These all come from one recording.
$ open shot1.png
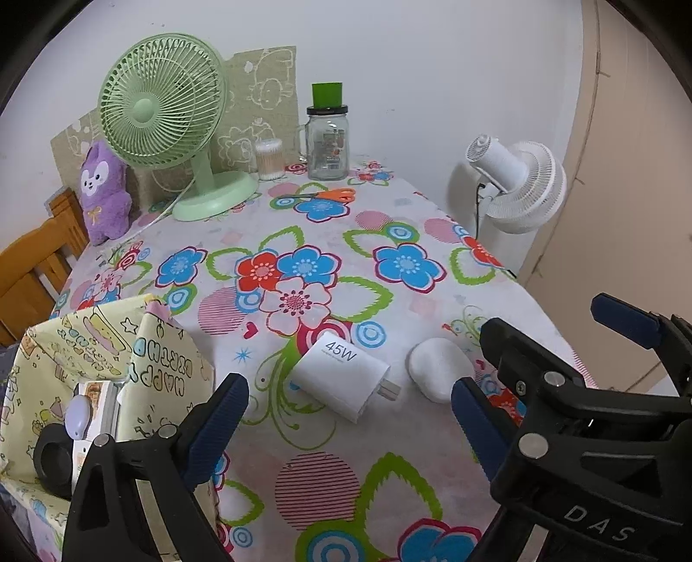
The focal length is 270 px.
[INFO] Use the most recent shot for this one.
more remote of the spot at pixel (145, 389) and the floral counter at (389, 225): the floral counter at (389, 225)
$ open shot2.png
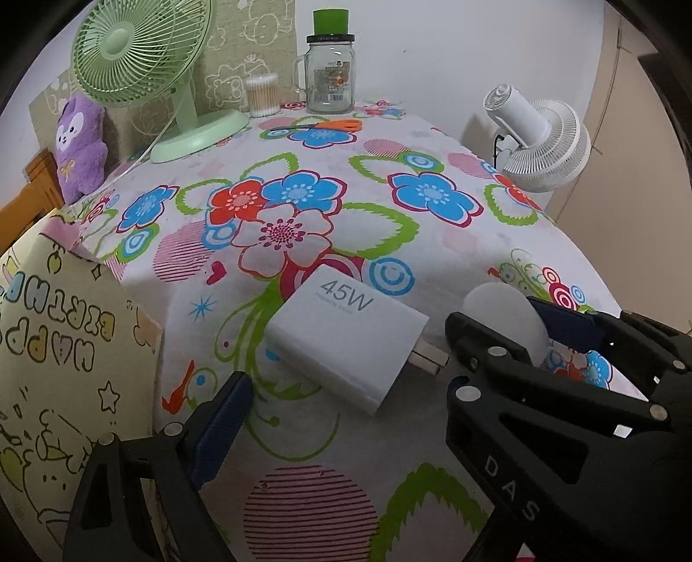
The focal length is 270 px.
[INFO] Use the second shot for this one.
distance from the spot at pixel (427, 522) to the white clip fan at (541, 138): 27.6 in
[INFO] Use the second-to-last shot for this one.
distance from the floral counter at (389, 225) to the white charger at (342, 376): 9.4 in
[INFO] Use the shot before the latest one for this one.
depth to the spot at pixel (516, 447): 1.7 in
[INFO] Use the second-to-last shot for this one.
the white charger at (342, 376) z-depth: 6.9 in
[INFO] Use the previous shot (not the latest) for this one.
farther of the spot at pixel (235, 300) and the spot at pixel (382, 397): the spot at pixel (235, 300)
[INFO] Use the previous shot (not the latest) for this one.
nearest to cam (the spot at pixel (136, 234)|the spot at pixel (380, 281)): the spot at pixel (380, 281)
